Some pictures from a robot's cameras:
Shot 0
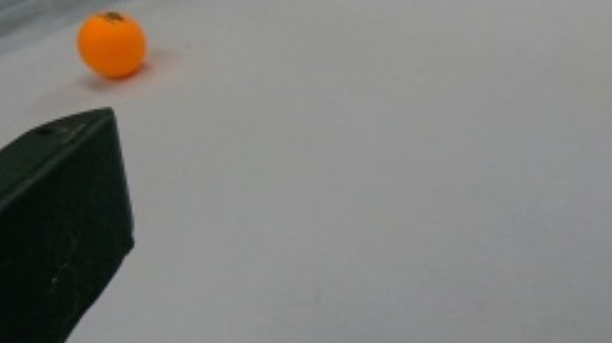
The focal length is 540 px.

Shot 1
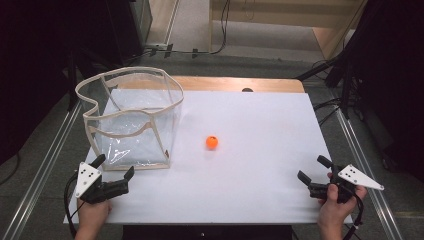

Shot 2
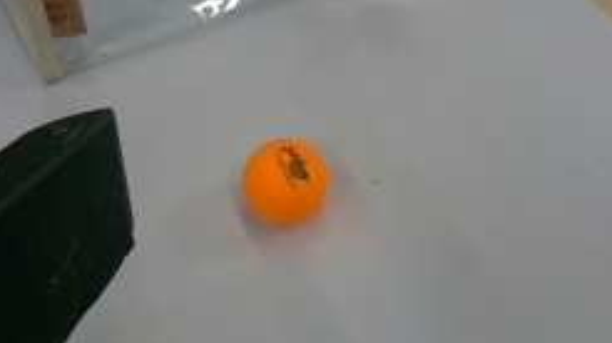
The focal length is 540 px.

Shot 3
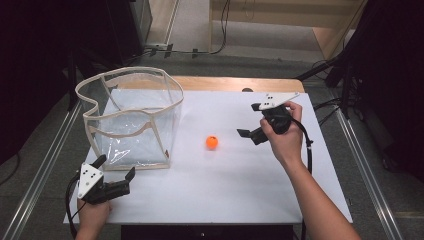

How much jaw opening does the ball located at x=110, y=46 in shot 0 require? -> 3.9 cm
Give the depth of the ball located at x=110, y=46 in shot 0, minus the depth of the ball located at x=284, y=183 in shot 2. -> 8.5 cm
